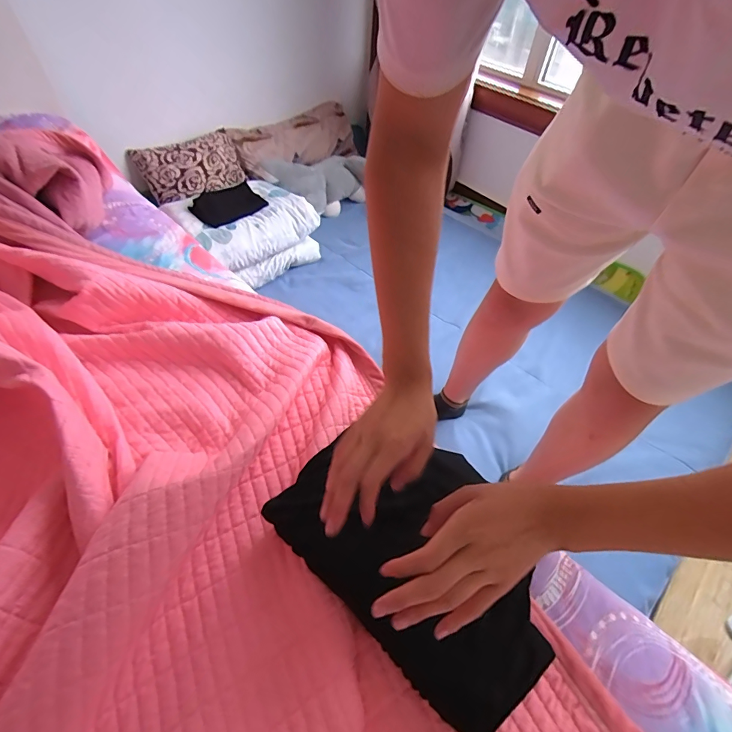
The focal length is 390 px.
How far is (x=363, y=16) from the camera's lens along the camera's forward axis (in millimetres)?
1878

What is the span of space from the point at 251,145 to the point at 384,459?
1847 millimetres

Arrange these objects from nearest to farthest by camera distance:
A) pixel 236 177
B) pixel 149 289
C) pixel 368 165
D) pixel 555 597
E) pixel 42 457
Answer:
pixel 368 165 < pixel 555 597 < pixel 42 457 < pixel 149 289 < pixel 236 177

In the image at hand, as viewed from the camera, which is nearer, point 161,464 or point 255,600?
point 255,600

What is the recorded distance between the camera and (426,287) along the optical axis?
441 mm

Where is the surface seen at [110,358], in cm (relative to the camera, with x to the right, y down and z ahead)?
(-42.0, -1.2, 64.6)

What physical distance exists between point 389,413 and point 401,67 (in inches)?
12.33

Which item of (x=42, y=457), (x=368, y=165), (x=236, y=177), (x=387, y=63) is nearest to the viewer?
(x=387, y=63)

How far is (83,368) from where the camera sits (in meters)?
0.604

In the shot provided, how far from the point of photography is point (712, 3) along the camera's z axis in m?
0.177

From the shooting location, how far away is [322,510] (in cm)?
39.9

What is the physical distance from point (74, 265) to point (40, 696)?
23.65 inches

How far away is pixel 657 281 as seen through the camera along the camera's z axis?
20.54 inches

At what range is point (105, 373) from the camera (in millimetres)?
636

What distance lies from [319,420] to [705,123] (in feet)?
1.600

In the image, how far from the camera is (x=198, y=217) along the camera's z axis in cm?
141.6

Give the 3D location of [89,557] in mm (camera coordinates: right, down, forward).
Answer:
(-280, 194, 400)

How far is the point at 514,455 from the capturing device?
109.0cm

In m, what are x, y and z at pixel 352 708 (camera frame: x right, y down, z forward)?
(-0.013, 0.325, 0.373)

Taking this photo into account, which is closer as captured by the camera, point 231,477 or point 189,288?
point 231,477

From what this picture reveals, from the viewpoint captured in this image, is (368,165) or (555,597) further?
(555,597)

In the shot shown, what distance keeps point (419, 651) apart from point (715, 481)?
0.298 m

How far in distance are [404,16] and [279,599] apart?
1.801 feet
